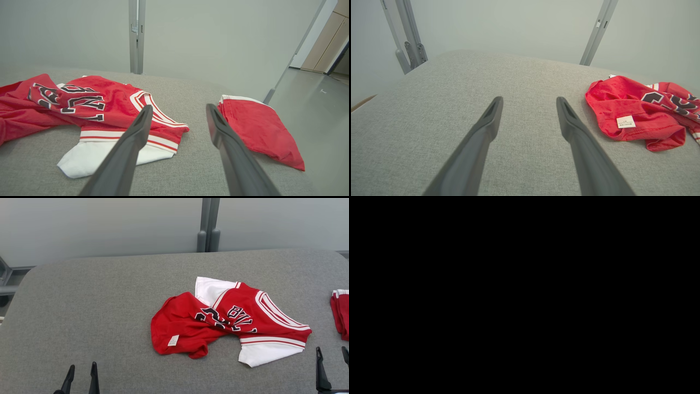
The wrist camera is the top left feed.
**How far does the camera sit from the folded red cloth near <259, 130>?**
around 27 centimeters

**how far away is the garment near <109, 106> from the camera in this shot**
around 25 centimeters

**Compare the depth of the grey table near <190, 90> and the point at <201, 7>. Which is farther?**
the point at <201, 7>

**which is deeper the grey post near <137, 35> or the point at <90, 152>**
the grey post near <137, 35>

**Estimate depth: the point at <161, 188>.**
around 19 centimeters

